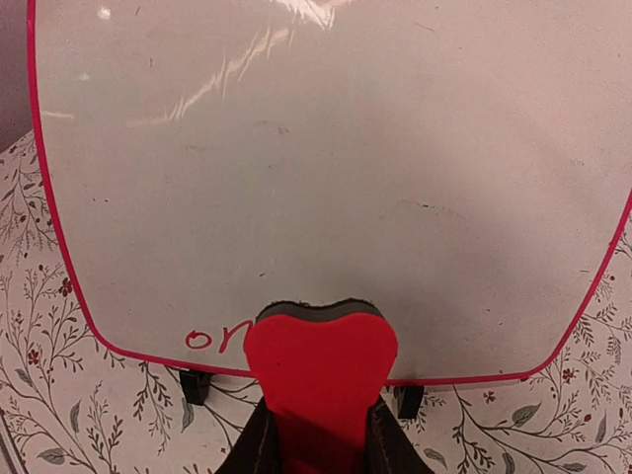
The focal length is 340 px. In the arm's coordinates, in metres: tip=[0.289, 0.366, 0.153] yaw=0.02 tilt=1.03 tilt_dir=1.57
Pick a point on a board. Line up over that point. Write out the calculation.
Board: at (326, 178)
Spot straight below the gripper: (322, 407)
Offset right in the picture ≈ 0.003 m
Offset up in the picture ≈ 0.086 m
Picture right, in the arm's axes = (cos(yaw), sin(yaw)) = (cos(0.02), sin(0.02)) = (1.000, 0.020)
Picture up, in the arm's axes = (-sin(yaw), cos(yaw)) = (-0.020, 1.000)
Move = offset right · picture right + offset up · picture up = 0.003 · (1.000, 0.020) + 0.086 · (-0.020, 1.000) = (0.001, 0.086) m
Goal = tip + move = (0.289, 0.366) + (0.001, 0.086) = (0.290, 0.452) m
Length of the move = √(0.001² + 0.086²) = 0.086 m
Lined up before the move (within 0.02 m)? 0.086 ≥ 0.02, so no
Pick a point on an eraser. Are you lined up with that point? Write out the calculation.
Eraser: at (321, 360)
Spot straight below the gripper: (322, 407)
Offset right in the picture ≈ -0.001 m
Offset up in the picture ≈ 0.010 m
Picture right, in the arm's axes = (cos(yaw), sin(yaw)) = (cos(0.02), sin(0.02)) = (1.000, 0.020)
Picture up, in the arm's axes = (-sin(yaw), cos(yaw)) = (-0.020, 1.000)
Move = offset right · picture right + offset up · picture up = -0.001 · (1.000, 0.020) + 0.010 · (-0.020, 1.000) = (-0.001, 0.010) m
Goal = tip + move = (0.289, 0.366) + (-0.001, 0.010) = (0.288, 0.376) m
Length of the move = √((-0.001)² + 0.010²) = 0.010 m
Lined up (within 0.02 m)? 0.010 < 0.02, so yes
